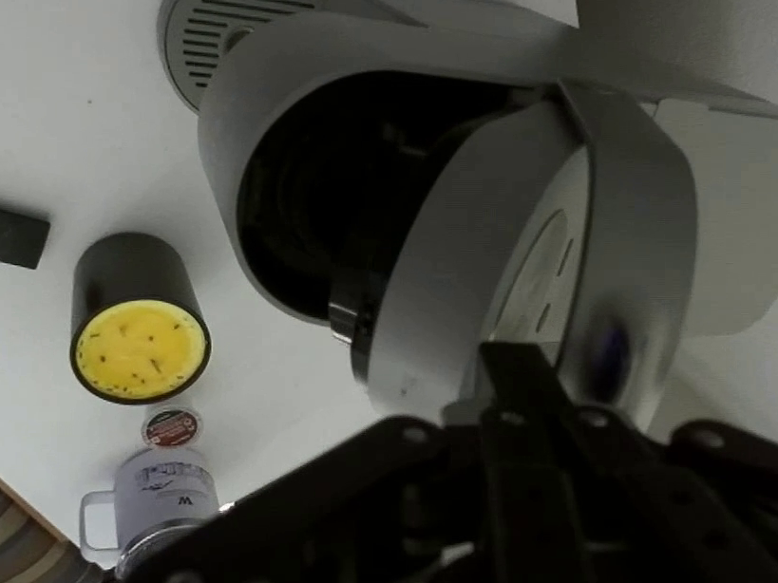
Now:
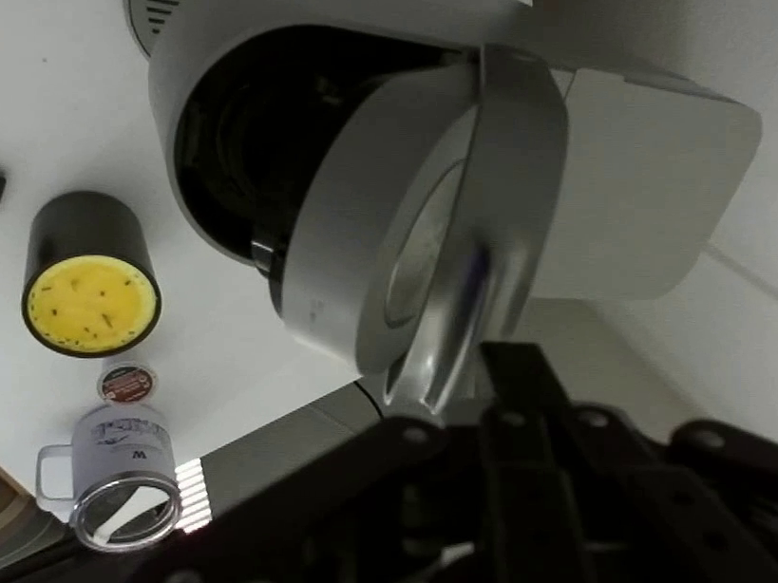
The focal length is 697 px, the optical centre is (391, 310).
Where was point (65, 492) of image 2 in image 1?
[109, 541]
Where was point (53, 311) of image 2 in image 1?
[102, 358]
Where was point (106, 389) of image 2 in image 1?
[151, 434]
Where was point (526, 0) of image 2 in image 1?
[573, 22]
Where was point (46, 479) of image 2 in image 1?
[89, 527]
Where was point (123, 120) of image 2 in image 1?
[167, 159]
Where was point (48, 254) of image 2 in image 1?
[96, 300]
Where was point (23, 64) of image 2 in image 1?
[68, 107]
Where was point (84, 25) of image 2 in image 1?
[129, 65]
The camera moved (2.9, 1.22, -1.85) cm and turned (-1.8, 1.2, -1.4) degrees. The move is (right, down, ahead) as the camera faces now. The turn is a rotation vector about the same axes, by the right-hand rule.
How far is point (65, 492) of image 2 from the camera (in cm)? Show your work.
In image 1: (109, 541)
Lens distortion: small
With the camera's turn undone = (109, 541) rotated by (1.8, -1.2, 1.4) degrees = (89, 512)
Shift in x = 89 - 65 = 24 px
Pixels from centre = 89 - 391 = -302 px
Depth = (focal length * move right - pixels from centre * move ahead) / shift = (697 * 2.9 - (-302) * (-1.85)) / 24 = (2021.3 - 558.7) / 24 = 1462.6 / 24 = 60.9 cm
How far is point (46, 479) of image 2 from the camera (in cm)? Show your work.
In image 1: (89, 527)
Lens distortion: small
With the camera's turn undone = (89, 527) rotated by (1.8, -1.2, 1.4) degrees = (69, 498)
Shift in x = 69 - 46 = 23 px
Pixels from centre = 69 - 391 = -322 px
Depth = (focal length * move right - pixels from centre * move ahead) / shift = (697 * 2.9 - (-322) * (-1.85)) / 23 = (2021.3 - 595.7) / 23 = 1425.6 / 23 = 62.0 cm
